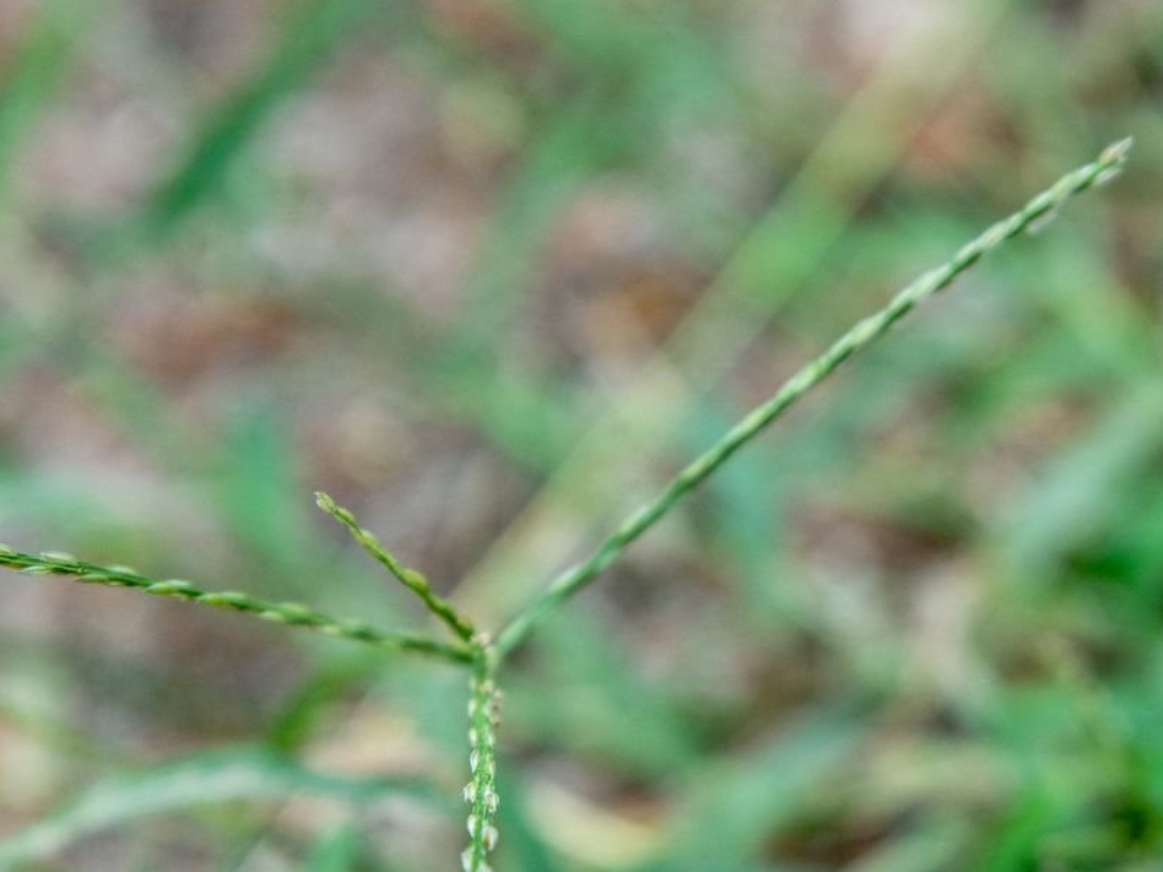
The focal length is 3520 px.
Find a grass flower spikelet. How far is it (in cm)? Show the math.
Position in the image: (401, 571)
Opposite edges: (315, 491), (475, 640)
Apparent span = √((475 - 315)² + (640 - 491)²) = 219 px
Physical span ≈ 1.5 cm
Distance from the camera = focal length × physical span / apparent span = 3520 × 1.5 / 219 = 24.1 cm
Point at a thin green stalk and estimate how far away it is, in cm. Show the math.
Position in the image: (804, 387)
Opposite edges: (491, 646), (1126, 139)
Apparent span = √((1126 - 491)² + (646 - 139)²) = 813 px
Physical span ≈ 6.0 cm
Distance from the camera = focal length × physical span / apparent span = 3520 × 6.0 / 813 = 26.0 cm
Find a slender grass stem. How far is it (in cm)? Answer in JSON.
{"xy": [149, 588], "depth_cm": 24.5}
